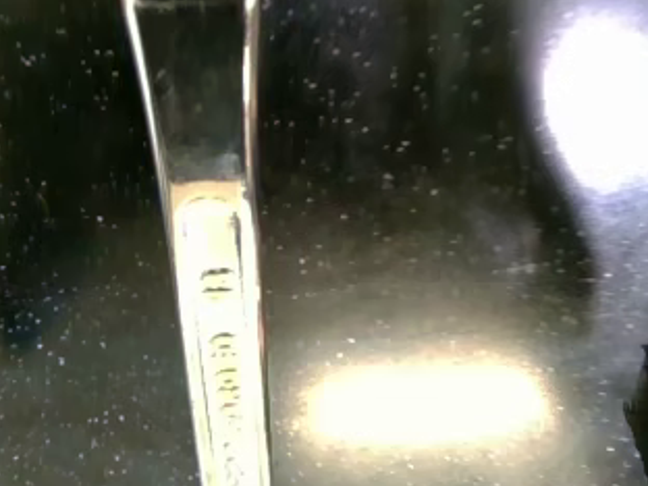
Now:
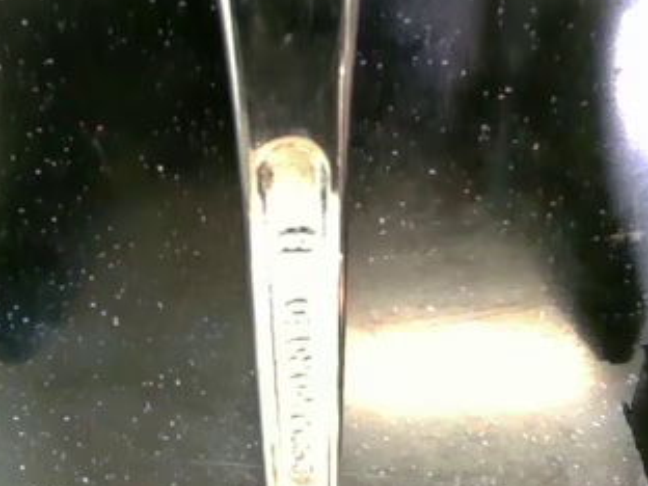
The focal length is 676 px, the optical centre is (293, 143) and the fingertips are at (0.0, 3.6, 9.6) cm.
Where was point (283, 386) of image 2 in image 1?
[214, 415]
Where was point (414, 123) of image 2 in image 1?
[324, 174]
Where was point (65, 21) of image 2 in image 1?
[10, 90]
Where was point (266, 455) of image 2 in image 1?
[204, 485]
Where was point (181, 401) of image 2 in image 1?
[125, 437]
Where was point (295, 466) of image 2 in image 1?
out of view
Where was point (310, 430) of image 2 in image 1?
[242, 458]
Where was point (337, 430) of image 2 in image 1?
[267, 458]
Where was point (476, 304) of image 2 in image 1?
[392, 335]
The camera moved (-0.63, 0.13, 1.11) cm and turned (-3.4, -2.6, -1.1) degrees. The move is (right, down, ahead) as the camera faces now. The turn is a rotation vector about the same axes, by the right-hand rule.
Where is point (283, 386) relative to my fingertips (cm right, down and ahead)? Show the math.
Same point in image 1: (214, 415)
Lens distortion: small
With the camera's turn undone = (214, 415) rotated by (3.4, 2.6, 1.1) degrees = (242, 367)
Parallax in x = 242 - 283 = -41 px
Pixels from centre = 242 - 293 = -51 px
Depth = (focal length × move right - pixels from centre × move ahead) / parallax = (676 × (-0.63) - (-51) × 1.11) / (-41) = (-425.88 - (-56.61)) / (-41) = -369.27 / (-41) = 9.0 cm
Right of the camera = (x - centre x) × depth / focal length = (283 - 293) × 9.0 / 676 = -0.1 cm
Down from the camera = (y - centre y) × depth / focal length = (386 - 143) × 9.0 / 676 = 3.2 cm
Offset = (right, down, depth) - fingertips = (-0.1, 3.2, 9.0) - (0.0, 3.6, 9.6) = (-0.1, -0.4, -0.6) cm
Would closing now pinch that exact spot? yes
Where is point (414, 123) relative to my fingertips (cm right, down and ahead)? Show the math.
Same point in image 1: (324, 174)
Lens distortion: small
With the camera's turn undone = (324, 174) rotated by (3.4, 2.6, 1.1) degrees = (355, 135)
Parallax in x = 355 - 414 = -59 px
Pixels from centre = 355 - 293 = 62 px
Depth = (focal length × move right - pixels from centre × move ahead) / parallax = (676 × (-0.63) - 62 × 1.11) / (-59) = (-425.88 - 68.82) / (-59) = -494.7 / (-59) = 8.4 cm
Right of the camera = (x - centre x) × depth / focal length = (414 - 293) × 8.4 / 676 = 1.5 cm
Down from the camera = (y - centre y) × depth / focal length = (123 - 143) × 8.4 / 676 = -0.2 cm
Offset = (right, down, depth) - fingertips = (1.5, -0.2, 8.4) - (0.0, 3.6, 9.6) = (1.5, -3.8, -1.2) cm
Would closing now pinch that exact spot? no
